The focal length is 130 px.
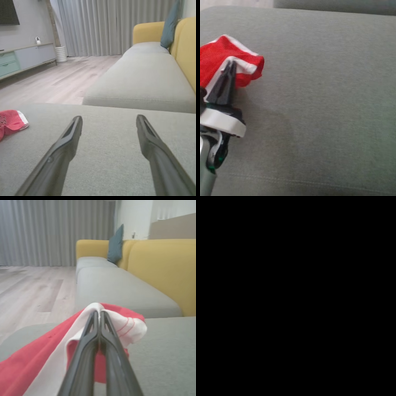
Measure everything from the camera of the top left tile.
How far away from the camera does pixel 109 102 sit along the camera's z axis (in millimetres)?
654

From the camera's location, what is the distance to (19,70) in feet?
7.915

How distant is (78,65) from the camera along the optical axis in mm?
3019

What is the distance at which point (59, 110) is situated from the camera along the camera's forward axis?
1.706 ft

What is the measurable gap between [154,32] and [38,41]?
242.8cm

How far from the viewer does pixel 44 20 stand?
3.361 metres

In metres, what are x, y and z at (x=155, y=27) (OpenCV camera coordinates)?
(1.021, -1.257, 2.391)

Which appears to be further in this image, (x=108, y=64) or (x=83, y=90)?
(x=108, y=64)

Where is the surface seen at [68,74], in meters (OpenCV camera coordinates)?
(-0.515, -0.413, 2.457)

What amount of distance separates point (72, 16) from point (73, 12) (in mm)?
115

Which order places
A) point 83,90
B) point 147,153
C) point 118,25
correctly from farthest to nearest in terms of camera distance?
point 118,25 > point 83,90 > point 147,153

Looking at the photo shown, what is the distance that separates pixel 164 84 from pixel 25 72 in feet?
9.857

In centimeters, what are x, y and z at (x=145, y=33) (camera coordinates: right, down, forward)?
(88.0, -120.2, 252.4)

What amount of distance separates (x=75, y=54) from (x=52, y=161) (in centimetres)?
445.8

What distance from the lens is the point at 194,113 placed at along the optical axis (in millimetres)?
547

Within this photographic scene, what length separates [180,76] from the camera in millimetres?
777

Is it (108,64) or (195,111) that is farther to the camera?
(108,64)

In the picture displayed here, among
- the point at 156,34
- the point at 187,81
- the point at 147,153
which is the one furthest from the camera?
the point at 156,34

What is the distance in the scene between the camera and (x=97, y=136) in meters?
0.341

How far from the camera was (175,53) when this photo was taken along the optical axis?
55.17 inches

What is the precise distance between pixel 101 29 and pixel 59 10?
1259 millimetres

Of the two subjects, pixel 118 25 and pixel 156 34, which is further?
pixel 118 25

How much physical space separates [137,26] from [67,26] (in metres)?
2.187
